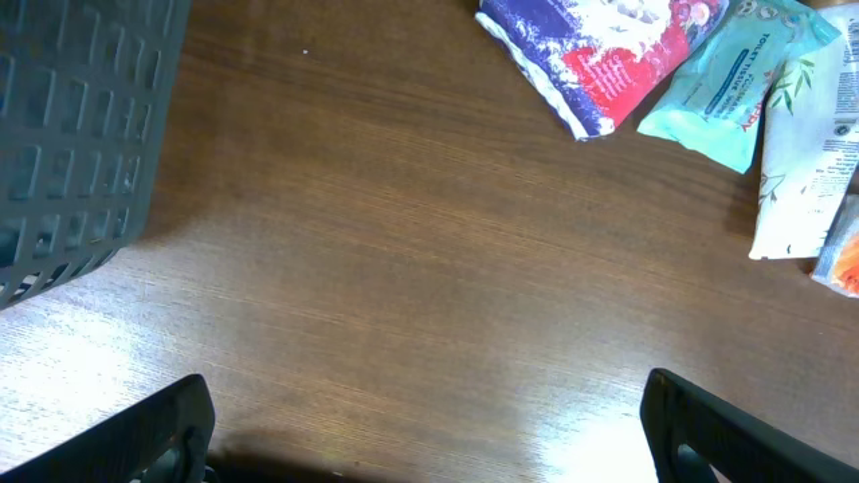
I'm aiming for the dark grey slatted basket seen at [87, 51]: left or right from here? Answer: Left.
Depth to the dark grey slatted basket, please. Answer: About 228 mm.
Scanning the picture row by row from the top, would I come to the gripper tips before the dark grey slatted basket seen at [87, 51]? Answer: No.
